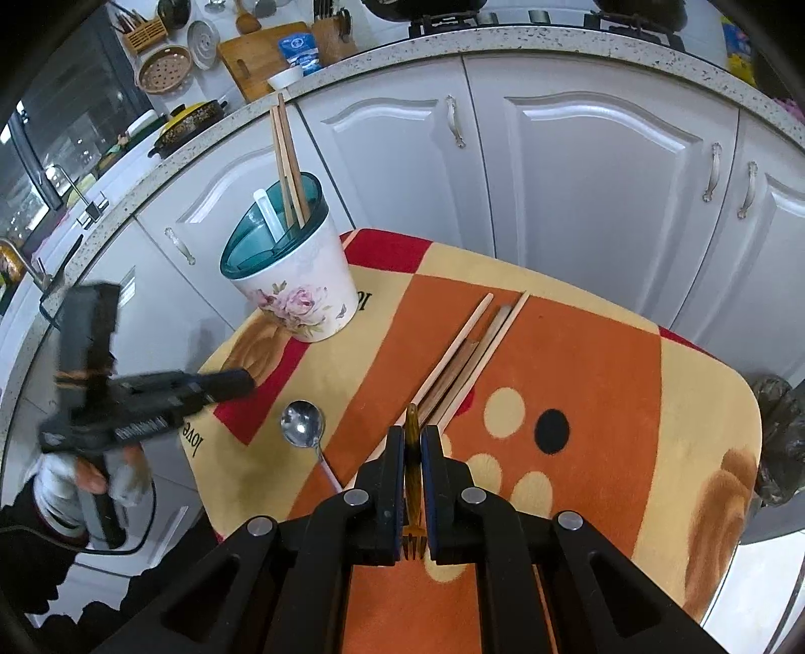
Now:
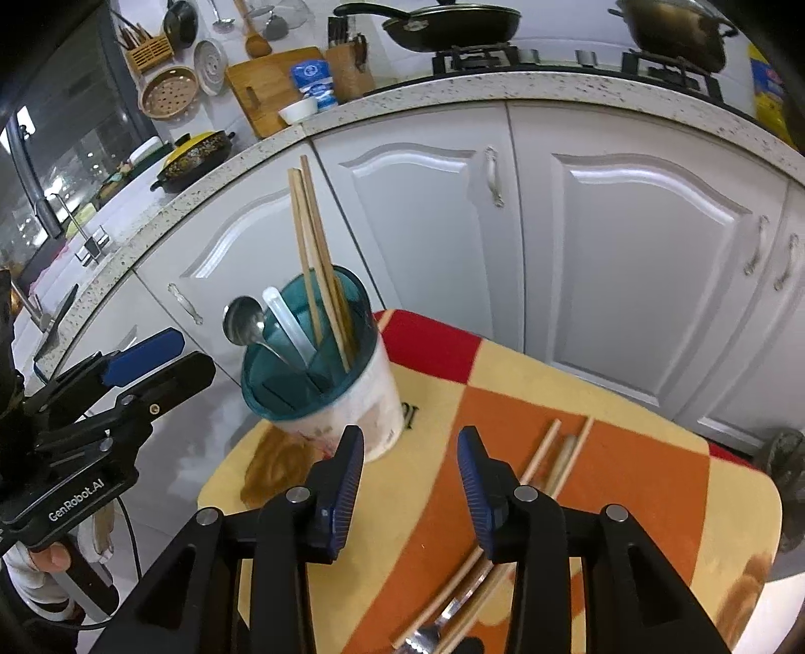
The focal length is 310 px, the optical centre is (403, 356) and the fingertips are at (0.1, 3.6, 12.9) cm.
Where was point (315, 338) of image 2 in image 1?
[287, 226]
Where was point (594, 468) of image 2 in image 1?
[531, 335]
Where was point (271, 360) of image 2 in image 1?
[251, 246]
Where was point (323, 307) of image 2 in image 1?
[292, 204]
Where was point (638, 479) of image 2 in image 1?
[578, 347]
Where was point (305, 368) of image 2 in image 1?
[273, 246]
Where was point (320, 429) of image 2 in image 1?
[277, 286]
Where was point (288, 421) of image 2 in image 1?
[251, 274]
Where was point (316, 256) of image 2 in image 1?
[288, 166]
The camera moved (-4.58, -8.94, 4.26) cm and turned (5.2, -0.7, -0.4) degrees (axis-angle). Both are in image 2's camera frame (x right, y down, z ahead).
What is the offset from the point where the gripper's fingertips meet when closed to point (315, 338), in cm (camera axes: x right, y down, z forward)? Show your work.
In image 1: (287, 226)
Lens distortion: too large to triangulate
Estimated depth ≈ 26.9 cm
Right of the camera ≈ -7.9 cm
Down from the camera ≈ -1.6 cm
Offset = (right, down, depth) - fingertips = (-7.9, -1.6, 26.9) - (0.1, 3.6, 12.9) = (-8.0, -5.2, 14.0) cm
Would closing now pinch that exact spot? no
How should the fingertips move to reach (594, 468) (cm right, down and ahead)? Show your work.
In image 1: (531, 335)
Lens distortion: too large to triangulate
Estimated depth ≈ 21.2 cm
Right of the camera ≈ 16.1 cm
Down from the camera ≈ 9.4 cm
Offset = (right, down, depth) - fingertips = (16.1, 9.4, 21.2) - (0.1, 3.6, 12.9) = (16.0, 5.8, 8.3) cm
Would closing now pinch that exact spot? no
